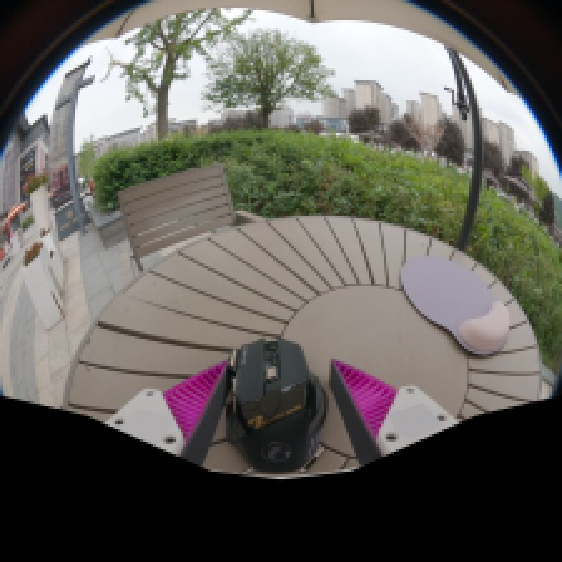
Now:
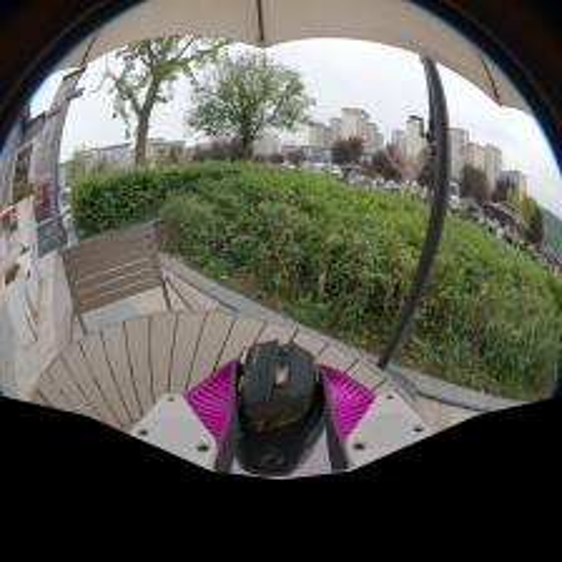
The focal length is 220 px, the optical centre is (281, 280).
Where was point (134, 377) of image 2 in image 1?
[285, 263]
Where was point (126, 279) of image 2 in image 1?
[196, 218]
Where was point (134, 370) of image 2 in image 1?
[281, 257]
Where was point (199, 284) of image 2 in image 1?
hidden
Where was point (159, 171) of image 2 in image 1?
[187, 141]
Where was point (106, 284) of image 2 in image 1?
[173, 224]
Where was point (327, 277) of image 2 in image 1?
hidden
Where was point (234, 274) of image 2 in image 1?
hidden
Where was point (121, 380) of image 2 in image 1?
[269, 267]
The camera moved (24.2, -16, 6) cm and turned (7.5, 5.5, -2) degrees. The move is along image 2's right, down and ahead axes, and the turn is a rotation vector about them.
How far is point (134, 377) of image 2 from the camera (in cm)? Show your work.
Match in image 1: (285, 263)
Lens distortion: too large to triangulate
Depth by eye ≈ 30.3 cm
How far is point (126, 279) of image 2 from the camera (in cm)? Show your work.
Match in image 1: (196, 218)
Lens distortion: too large to triangulate
Depth by eye ≈ 77.5 cm
